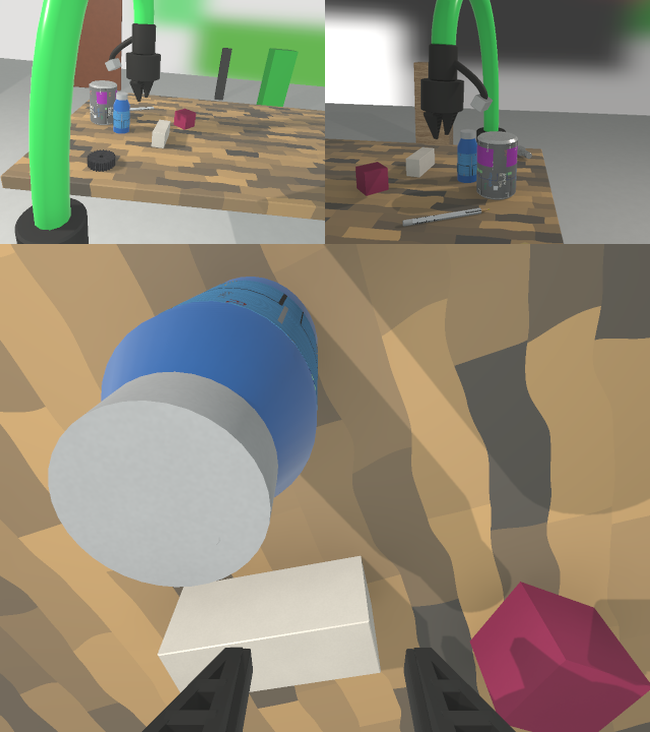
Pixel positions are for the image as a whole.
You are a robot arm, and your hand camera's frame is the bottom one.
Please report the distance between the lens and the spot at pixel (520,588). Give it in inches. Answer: 8.0
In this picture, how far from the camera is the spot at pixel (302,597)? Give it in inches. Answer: 7.1
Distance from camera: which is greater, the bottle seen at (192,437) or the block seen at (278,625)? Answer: block
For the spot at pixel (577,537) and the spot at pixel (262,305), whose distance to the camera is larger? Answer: spot at pixel (577,537)
